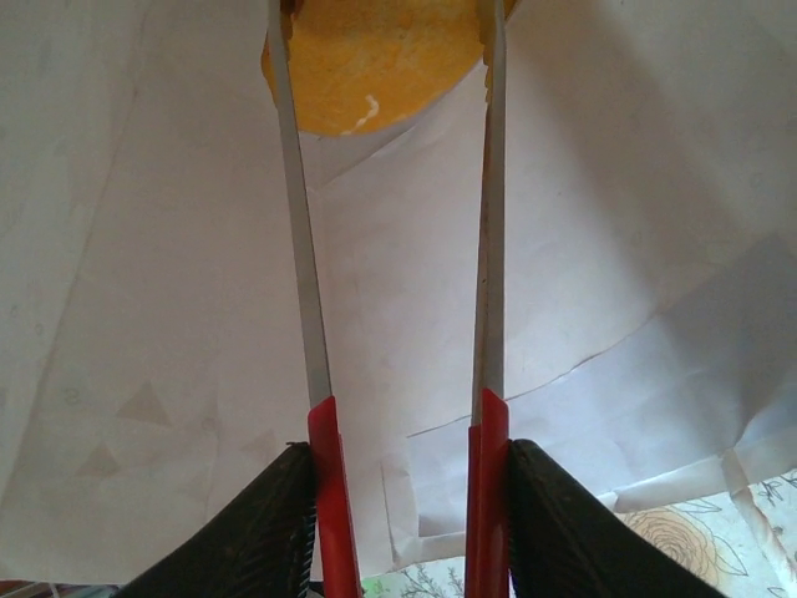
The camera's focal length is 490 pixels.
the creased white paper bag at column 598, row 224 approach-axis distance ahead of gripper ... 135 mm
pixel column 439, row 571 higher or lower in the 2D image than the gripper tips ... lower
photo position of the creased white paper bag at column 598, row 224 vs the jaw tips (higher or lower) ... higher
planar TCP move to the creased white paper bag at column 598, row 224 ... 85 mm right and 7 mm up
